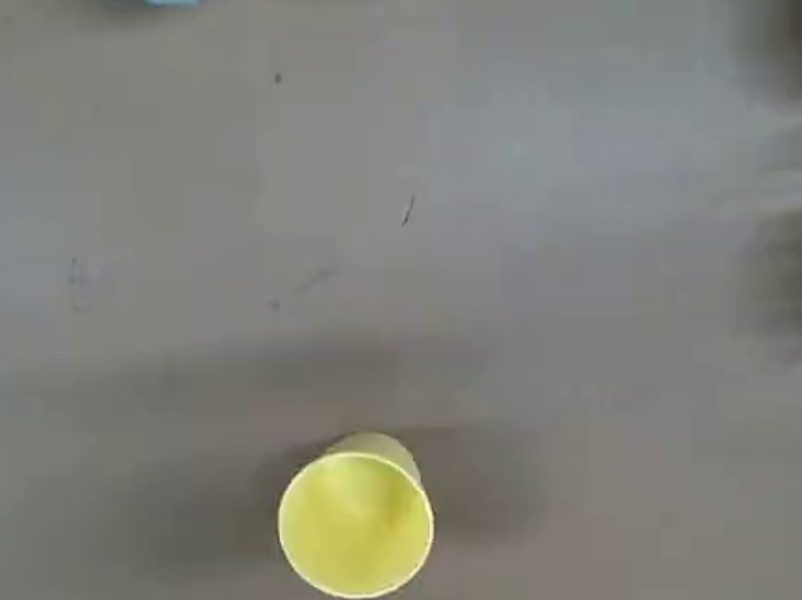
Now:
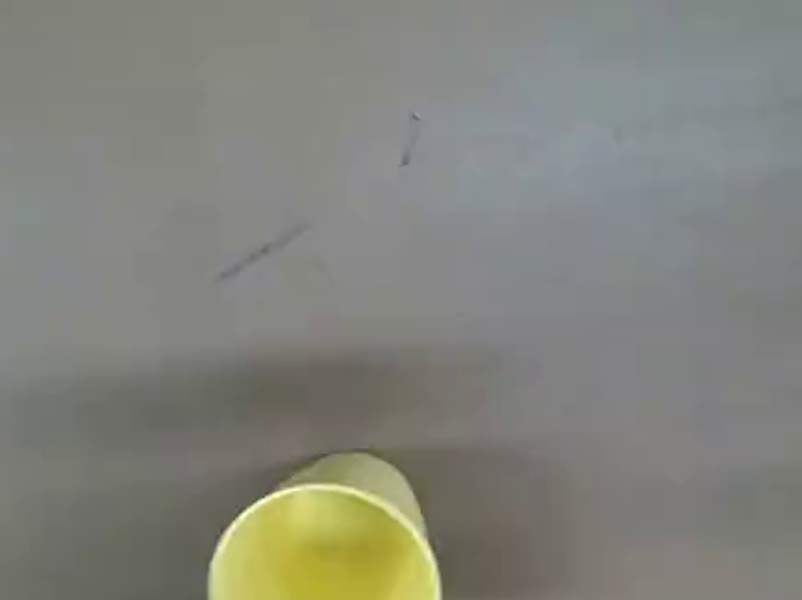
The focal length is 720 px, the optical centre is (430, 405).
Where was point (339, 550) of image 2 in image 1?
[360, 502]
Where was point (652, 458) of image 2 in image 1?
[589, 433]
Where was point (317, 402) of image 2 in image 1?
[344, 394]
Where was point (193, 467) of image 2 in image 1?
[252, 442]
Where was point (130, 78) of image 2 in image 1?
[208, 162]
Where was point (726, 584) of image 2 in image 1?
[645, 525]
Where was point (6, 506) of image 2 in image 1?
[113, 472]
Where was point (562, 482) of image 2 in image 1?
[523, 451]
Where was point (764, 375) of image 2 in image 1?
[669, 372]
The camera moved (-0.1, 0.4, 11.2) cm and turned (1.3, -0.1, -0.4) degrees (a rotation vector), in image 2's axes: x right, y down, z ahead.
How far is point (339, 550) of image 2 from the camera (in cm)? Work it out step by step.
In image 1: (360, 502)
Lens distortion: small
With the camera's turn undone = (360, 502) rotated by (-1.3, 0.1, 0.4) degrees = (360, 518)
Shift in y = 518 − 550 = -32 px
Pixels from centre = 518 − 405 = 113 px
Depth = (focal length × move down − pixels from centre × move ahead) ÷ shift = (720 × 0.4 − 113 × 11.2) ÷ (-32) = (288 − 1265.6) ÷ (-32) = -977.6 ÷ (-32) = 30.6 cm
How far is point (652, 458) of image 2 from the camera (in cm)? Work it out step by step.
In image 1: (589, 433)
Lens distortion: small
With the camera's turn undone = (589, 433) rotated by (-1.3, 0.1, 0.4) degrees = (590, 451)
Shift in x = 590 − 652 = -62 px
Pixels from centre = 590 − 430 = 160 px
Depth = (focal length × move right − pixels from centre × move ahead) ÷ shift = (720 × (-0.1) − 160 × 11.2) ÷ (-62) = (-72 − 1792) ÷ (-62) = -1864 ÷ (-62) = 30.1 cm
